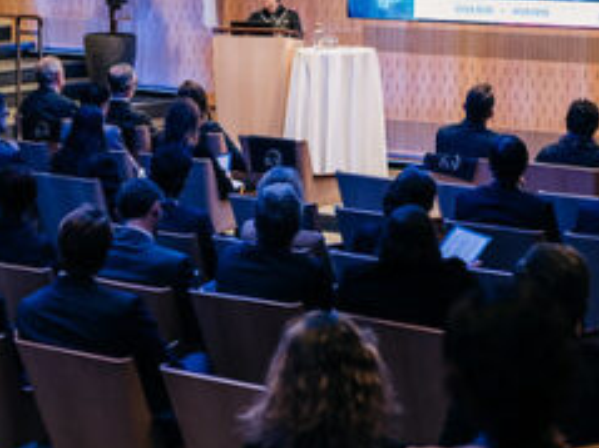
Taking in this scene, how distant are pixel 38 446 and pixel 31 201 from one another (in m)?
0.91

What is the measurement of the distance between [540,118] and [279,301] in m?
9.17

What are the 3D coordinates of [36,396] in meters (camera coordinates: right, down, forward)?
(-0.76, 0.50, 4.86)

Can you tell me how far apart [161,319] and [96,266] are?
2.56 feet

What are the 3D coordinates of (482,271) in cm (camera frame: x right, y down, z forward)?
(59, 15, 553)

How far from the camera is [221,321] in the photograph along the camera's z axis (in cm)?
532

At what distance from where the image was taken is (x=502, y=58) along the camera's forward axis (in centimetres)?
1447

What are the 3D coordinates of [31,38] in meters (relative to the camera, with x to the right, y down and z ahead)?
(-2.70, -1.87, 16.96)

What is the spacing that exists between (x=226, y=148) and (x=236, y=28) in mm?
3729

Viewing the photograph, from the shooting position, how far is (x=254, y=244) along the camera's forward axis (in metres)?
5.73

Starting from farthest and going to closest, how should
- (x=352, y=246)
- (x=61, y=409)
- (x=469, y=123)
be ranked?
(x=469, y=123) > (x=352, y=246) > (x=61, y=409)

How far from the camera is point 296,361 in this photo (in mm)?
3283

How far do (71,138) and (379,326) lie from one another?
372 centimetres

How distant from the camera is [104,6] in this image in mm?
16850

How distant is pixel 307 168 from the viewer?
9.57m

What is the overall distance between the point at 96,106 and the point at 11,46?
8330 millimetres

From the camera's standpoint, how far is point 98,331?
4888 millimetres

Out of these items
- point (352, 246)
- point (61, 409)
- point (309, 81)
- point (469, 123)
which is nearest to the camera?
point (61, 409)

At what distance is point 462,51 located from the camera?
14694mm

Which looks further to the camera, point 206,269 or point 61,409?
point 206,269

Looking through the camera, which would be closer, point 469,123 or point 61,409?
point 61,409

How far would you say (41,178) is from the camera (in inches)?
309
